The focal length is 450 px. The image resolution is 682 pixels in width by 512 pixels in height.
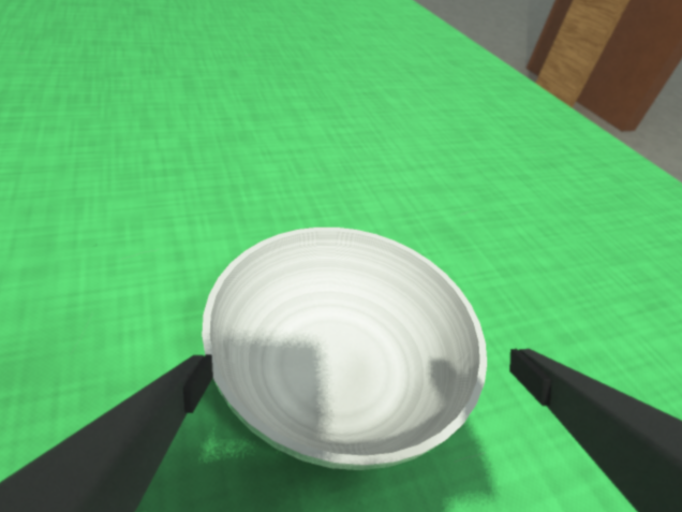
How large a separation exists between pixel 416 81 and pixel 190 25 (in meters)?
0.287

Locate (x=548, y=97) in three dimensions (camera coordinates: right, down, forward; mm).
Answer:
(249, -191, 542)

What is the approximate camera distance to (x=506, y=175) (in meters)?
0.391

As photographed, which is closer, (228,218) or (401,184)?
(228,218)

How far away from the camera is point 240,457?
18.9 cm

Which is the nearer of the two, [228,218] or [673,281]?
[228,218]

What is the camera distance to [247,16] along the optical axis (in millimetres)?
596

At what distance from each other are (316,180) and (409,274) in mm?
133

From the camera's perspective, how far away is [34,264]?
0.244m

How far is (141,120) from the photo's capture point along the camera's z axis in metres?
0.367

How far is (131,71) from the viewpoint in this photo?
0.429 m

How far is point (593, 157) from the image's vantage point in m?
0.442

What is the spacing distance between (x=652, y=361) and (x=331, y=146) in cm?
26.9

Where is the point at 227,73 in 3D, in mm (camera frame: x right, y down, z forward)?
(-118, -189, 458)

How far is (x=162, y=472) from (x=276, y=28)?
554 mm

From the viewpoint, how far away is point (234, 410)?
16.5cm
